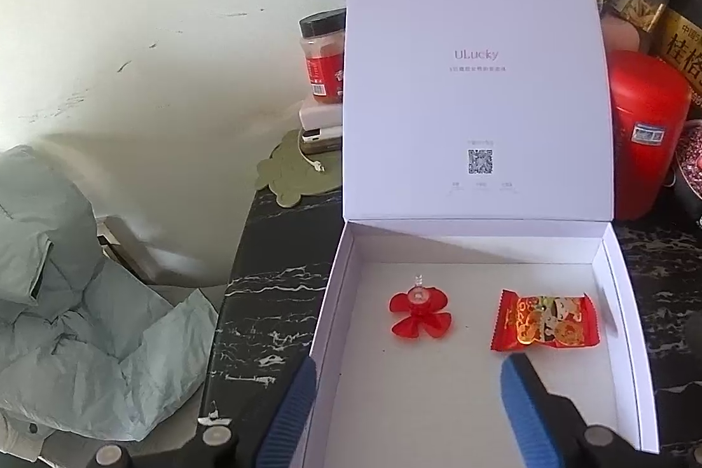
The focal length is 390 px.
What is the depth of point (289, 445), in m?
0.086
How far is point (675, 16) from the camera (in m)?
0.294
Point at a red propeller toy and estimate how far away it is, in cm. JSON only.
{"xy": [420, 316], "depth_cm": 31.2}
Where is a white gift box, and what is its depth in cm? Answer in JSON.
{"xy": [634, 357], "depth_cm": 23.2}
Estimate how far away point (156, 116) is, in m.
0.485
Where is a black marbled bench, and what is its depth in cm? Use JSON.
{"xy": [260, 316], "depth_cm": 34.0}
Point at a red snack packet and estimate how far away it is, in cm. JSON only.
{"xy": [544, 321], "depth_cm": 28.0}
